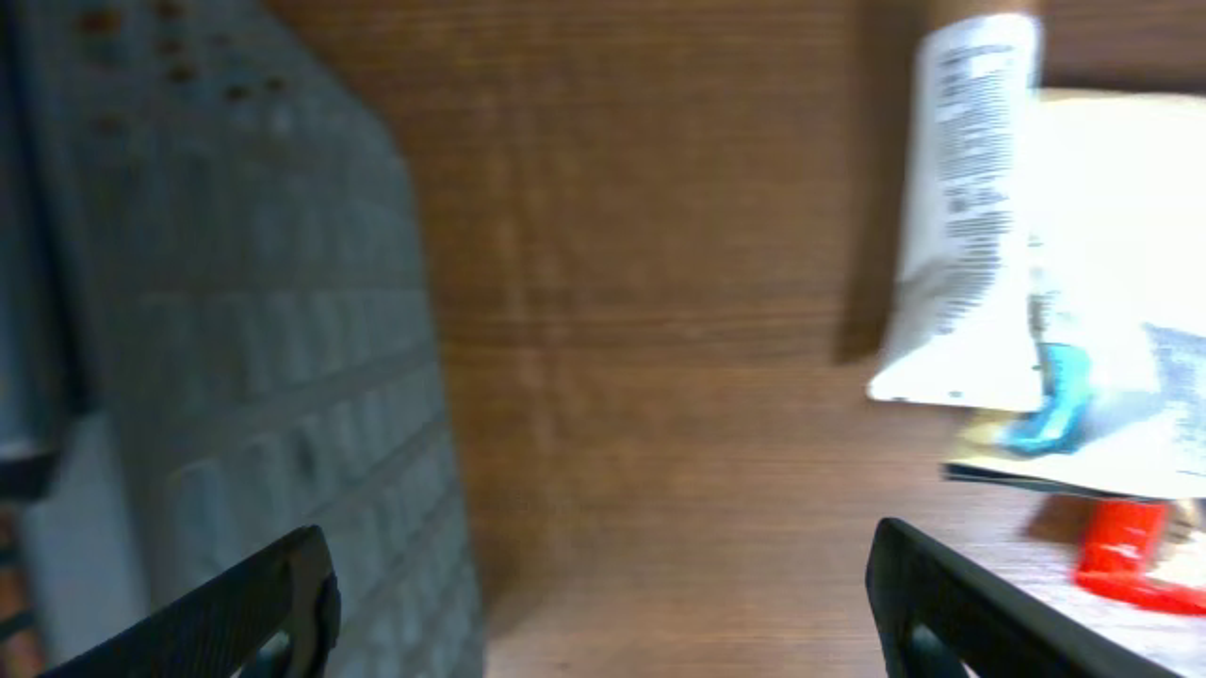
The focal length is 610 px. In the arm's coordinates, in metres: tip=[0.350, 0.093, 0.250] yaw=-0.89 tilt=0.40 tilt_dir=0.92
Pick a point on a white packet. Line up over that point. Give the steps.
White packet: at (961, 355)
Spot straight below the gripper: (648, 371)
Gap right in the picture: about 0.155 m
Gap up in the picture: about 0.016 m
Picture right, in the arm's axes = (cos(yaw), sin(yaw)) = (cos(-0.89), sin(-0.89)) = (0.629, -0.777)
Picture up, in the arm's axes = (-sin(yaw), cos(yaw)) = (0.777, 0.629)
Move = gap right * picture right + gap up * picture up = 0.155 * (0.629, -0.777) + 0.016 * (0.777, 0.629) = (0.110, -0.110) m
Target = tip + move = (0.350, 0.093) + (0.110, -0.110) = (0.460, -0.017) m
Distance to move = sqrt(0.110^2 + (-0.110)^2) = 0.156 m
Already lined up (within 0.02 m)? 0.156 >= 0.02, so no
